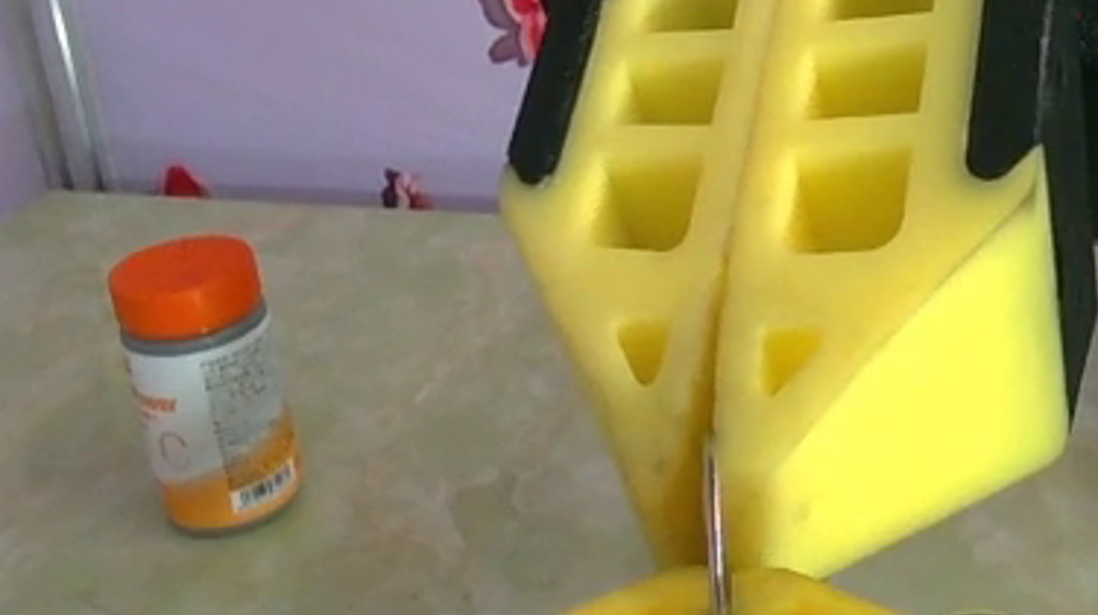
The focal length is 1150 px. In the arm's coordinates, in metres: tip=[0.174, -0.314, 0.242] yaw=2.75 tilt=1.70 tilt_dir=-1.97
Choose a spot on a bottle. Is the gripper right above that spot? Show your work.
Bottle: pixel (203, 382)
Spot straight below the gripper: (727, 558)
Offset right in the image: about -0.203 m
Offset up in the image: about 0.286 m
Image right, in the arm's axes = (cos(yaw), sin(yaw)) = (cos(2.75), sin(2.75)) = (-0.924, 0.382)
Image up, in the arm's axes = (-sin(yaw), cos(yaw)) = (-0.382, -0.924)
Move = offset right * image right + offset up * image up = -0.203 * (-0.924, 0.382) + 0.286 * (-0.382, -0.924) = (0.078, -0.342) m
New position = tip + move = (0.174, -0.314) + (0.078, -0.342) = (0.252, -0.656) m
Length of the move = sqrt(0.078^2 + (-0.342)^2) = 0.351 m
Lined up (within 0.02 m)? 0.351 >= 0.02, so no
